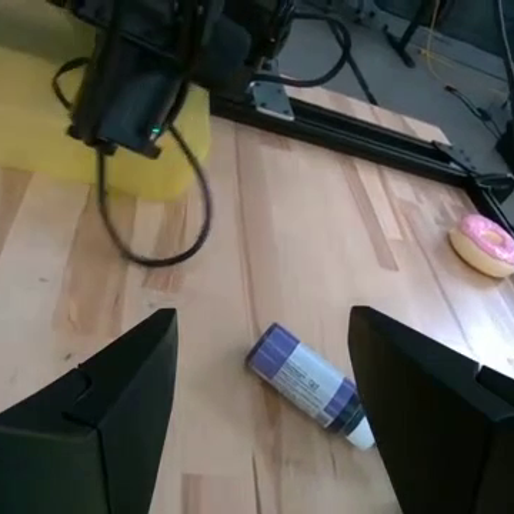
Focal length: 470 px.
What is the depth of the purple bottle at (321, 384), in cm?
30.2
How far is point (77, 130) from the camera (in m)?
0.28
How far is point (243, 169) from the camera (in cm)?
49.6
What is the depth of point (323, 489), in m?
0.28
